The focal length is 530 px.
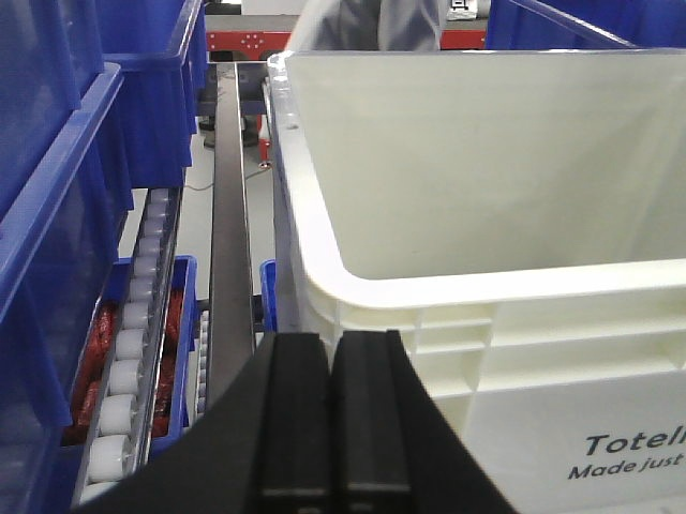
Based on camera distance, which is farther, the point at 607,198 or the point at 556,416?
the point at 607,198

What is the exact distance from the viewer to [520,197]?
1.632ft

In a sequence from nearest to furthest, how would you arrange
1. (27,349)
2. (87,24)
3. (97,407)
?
(27,349) < (97,407) < (87,24)

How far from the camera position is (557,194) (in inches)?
19.80

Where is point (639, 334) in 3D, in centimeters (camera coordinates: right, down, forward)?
(11.6, 3.8, 20.1)

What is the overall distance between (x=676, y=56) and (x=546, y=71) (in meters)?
0.12

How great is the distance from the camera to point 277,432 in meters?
0.09

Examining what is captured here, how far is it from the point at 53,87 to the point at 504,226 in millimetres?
403

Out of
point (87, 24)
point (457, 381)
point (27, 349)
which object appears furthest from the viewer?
point (87, 24)

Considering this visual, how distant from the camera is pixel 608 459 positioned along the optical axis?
0.26 meters

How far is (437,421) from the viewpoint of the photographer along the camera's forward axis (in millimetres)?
87

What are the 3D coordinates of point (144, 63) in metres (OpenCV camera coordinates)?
(-0.197, -0.181, 0.569)

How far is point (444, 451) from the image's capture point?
7.9 cm

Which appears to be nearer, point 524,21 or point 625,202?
point 625,202

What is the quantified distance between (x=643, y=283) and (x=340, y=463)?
0.15 meters

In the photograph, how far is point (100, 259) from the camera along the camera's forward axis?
1.649 feet

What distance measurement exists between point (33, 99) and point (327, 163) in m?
0.21

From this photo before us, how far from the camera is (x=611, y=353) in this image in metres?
0.21

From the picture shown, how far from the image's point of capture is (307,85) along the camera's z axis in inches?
15.94

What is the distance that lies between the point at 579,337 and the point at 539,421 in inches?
2.02

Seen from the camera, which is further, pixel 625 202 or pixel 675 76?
pixel 625 202

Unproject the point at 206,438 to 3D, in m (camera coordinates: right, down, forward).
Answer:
(-0.018, 0.030, 0.079)

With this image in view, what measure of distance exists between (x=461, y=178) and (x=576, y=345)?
11.46 inches
